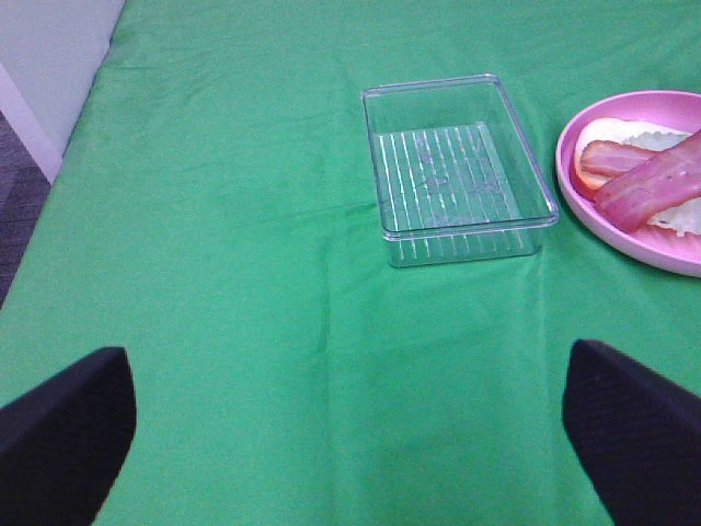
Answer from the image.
Operator: How far apart are the fingertips and the plate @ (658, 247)? (in cm) Use a full sentence.
Robot: Right now, the plate is 39.3 cm from the gripper tips.
Operator: how far left or right do the fingers have to go to be in line with the bacon @ (665, 181)
(in cm) Use a full sentence.
Robot: To be in line with the bacon @ (665, 181), the fingertips should slide 24.7 cm to the right.
Operator: How much approach distance remains between the fingertips and the bacon @ (665, 181)? (in cm) Use a full sentence.
Robot: Counting only the direction the gripper points, the bacon @ (665, 181) is ahead of the jaw tips by 30.1 cm.
